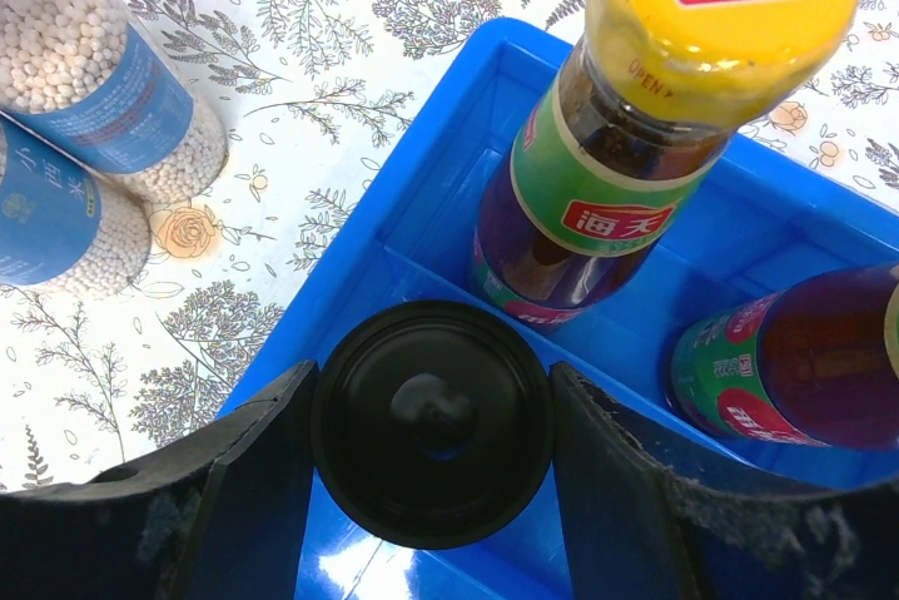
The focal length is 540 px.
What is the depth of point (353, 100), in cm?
27.9
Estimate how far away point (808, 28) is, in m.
0.07
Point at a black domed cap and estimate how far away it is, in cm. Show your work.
Position in the image: (430, 418)
Edges: (431, 301), (431, 548)
Apparent size = 548 - 301 = 247 px
Physical size ~ 5.9 cm
Distance = focal length * physical size / apparent size = 540 * 5.9 / 247 = 12.9 cm
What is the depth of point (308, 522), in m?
0.24
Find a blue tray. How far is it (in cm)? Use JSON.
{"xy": [773, 226], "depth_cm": 19.6}
